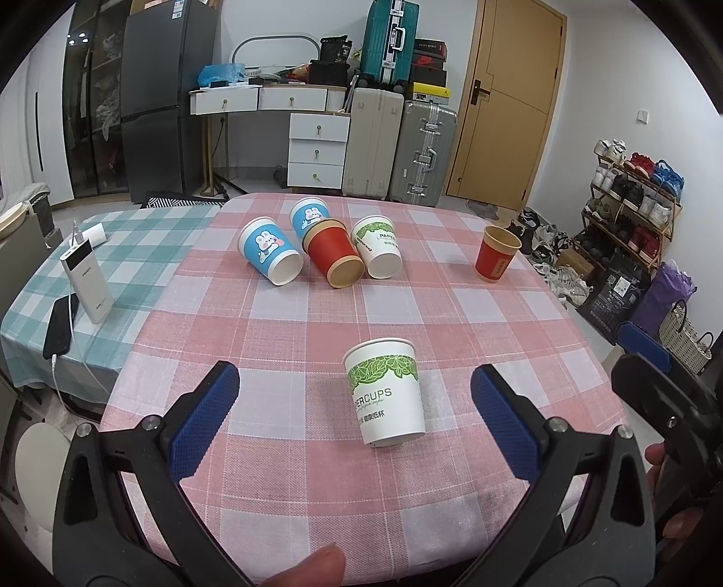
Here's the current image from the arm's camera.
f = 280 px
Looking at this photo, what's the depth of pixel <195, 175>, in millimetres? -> 1675 millimetres from the camera.
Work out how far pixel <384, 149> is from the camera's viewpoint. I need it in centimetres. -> I'd say 159.3 centimetres.
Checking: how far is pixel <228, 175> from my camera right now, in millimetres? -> Looks like 2012 millimetres.
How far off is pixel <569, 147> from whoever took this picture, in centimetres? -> I'd say 181.4 centimetres.
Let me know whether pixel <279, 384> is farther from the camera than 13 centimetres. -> yes
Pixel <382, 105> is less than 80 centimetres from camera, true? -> no
